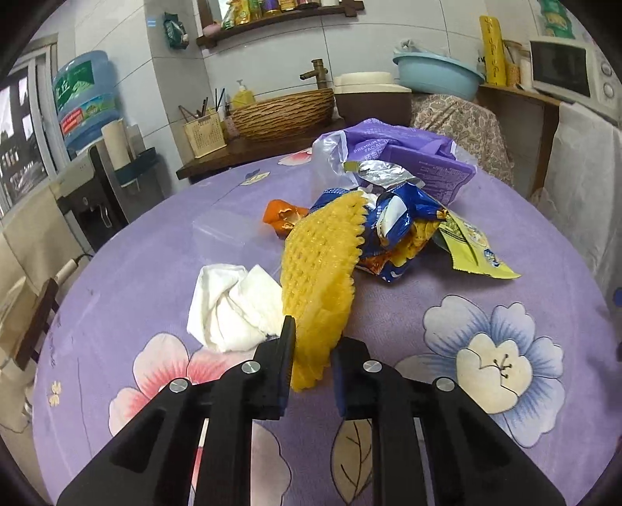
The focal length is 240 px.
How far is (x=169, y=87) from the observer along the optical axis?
0.607 metres

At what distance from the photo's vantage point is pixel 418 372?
0.127 metres

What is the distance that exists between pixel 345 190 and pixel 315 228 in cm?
7.1

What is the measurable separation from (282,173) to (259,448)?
0.349 m

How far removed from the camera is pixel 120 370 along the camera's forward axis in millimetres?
148

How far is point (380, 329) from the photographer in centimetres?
15.6

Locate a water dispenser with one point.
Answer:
(86, 101)

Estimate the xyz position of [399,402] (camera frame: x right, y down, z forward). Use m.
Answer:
(0.026, 0.042, 0.059)

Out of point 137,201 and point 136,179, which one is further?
point 137,201

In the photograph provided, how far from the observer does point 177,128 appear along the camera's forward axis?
70.5cm

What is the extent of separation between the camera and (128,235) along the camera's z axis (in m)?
0.319

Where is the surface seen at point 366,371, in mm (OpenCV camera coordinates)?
(19, 38, 75)

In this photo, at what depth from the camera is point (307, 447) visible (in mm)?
105

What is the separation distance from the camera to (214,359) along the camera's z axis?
156 millimetres

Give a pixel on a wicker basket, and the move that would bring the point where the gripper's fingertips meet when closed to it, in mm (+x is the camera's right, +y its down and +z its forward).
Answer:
(283, 112), offset (-87, -490, 496)

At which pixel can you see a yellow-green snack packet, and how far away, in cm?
[470,249], 14.8 cm

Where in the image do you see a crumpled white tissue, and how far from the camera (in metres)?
[233,307], 0.162 metres

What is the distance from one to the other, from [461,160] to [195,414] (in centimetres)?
26.8

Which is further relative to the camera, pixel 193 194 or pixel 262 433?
pixel 193 194

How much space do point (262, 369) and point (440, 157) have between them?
204 mm

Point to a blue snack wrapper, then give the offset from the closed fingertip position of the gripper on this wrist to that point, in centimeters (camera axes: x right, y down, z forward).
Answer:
(400, 230), offset (4.8, -5.2, -0.8)

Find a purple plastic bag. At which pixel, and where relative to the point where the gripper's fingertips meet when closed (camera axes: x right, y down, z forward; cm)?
(404, 155), offset (8.0, -12.6, 5.0)

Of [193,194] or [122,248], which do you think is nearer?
[122,248]
